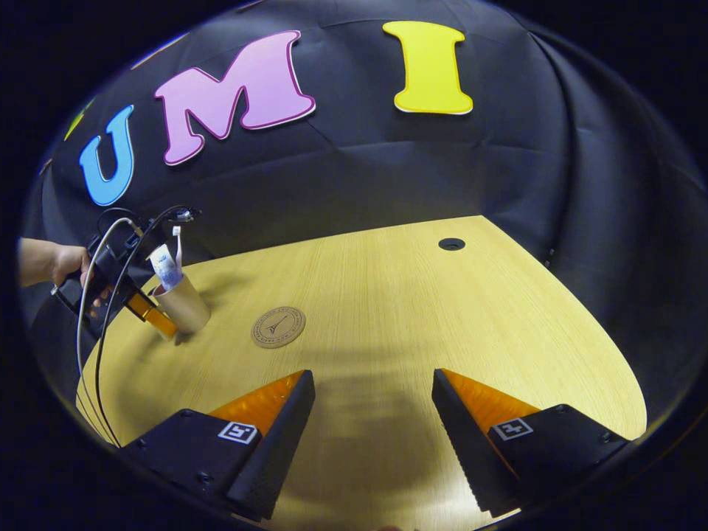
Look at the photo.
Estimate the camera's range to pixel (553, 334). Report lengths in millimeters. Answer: 208 millimeters
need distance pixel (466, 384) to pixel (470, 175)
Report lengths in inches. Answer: 20.2 inches
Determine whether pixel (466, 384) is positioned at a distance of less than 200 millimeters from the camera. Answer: Yes
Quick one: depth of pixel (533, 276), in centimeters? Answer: 31.2 centimeters
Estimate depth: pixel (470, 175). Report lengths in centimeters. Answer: 46.3 centimeters
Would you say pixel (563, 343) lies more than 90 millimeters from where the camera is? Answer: Yes
